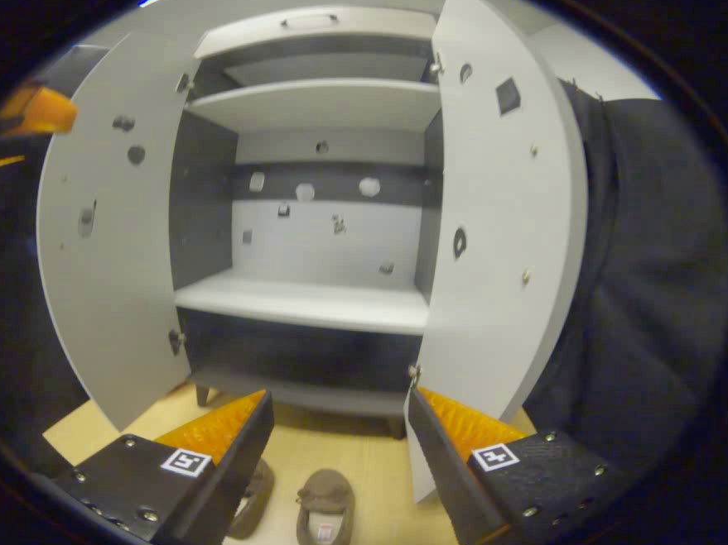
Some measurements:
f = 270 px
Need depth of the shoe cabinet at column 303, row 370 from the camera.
0.529 metres

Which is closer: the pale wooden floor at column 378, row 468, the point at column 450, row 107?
The point at column 450, row 107

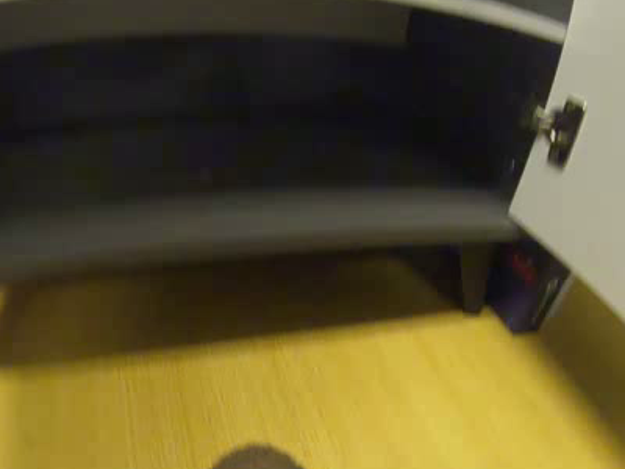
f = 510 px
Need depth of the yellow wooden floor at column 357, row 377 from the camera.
0.380 metres

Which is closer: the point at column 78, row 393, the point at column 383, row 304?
The point at column 78, row 393

